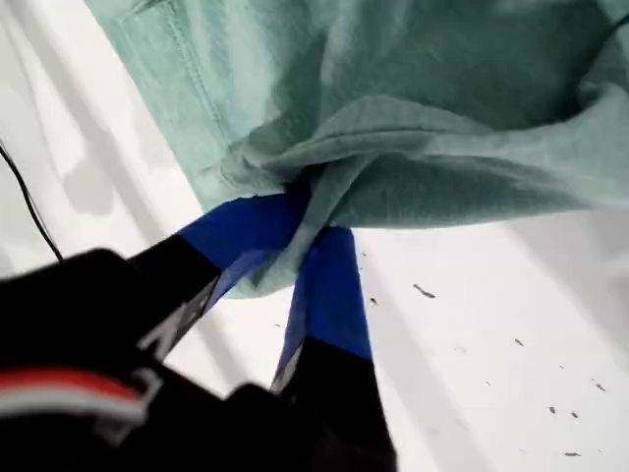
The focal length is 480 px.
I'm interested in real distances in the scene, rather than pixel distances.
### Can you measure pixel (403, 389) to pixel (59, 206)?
approximately 29.1 centimetres

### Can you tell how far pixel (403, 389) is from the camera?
approximately 28.5 centimetres

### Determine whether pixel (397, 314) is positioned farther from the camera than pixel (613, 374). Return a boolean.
true

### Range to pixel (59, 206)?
approximately 38.0 centimetres

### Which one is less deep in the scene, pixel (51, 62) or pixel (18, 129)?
pixel (51, 62)

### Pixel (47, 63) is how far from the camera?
approximately 29.0 centimetres

